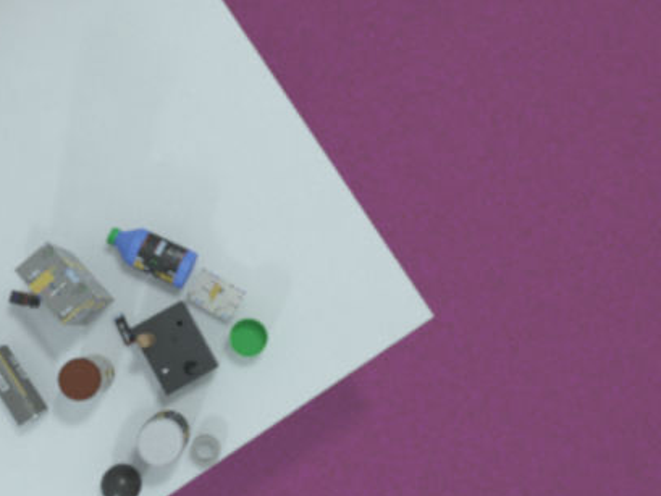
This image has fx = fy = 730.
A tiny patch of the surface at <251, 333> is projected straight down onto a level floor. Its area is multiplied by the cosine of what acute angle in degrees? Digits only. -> 1
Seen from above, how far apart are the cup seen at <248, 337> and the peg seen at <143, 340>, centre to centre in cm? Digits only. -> 16.0
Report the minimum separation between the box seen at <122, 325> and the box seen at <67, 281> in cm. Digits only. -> 2.0
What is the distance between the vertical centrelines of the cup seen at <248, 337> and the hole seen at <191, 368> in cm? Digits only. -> 10.4
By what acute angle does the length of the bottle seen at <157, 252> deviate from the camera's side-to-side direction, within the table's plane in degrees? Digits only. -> 24
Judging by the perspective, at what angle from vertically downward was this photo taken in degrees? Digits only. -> 9
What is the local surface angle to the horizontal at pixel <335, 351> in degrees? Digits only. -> 0
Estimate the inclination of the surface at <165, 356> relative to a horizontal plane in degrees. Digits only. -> 0
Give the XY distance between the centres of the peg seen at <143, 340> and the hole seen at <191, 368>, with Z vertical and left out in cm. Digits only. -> 8.1
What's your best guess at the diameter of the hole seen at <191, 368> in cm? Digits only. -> 2.4
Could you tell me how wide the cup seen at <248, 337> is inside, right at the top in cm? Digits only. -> 6.1
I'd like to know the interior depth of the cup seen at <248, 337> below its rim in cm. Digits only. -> 3.9
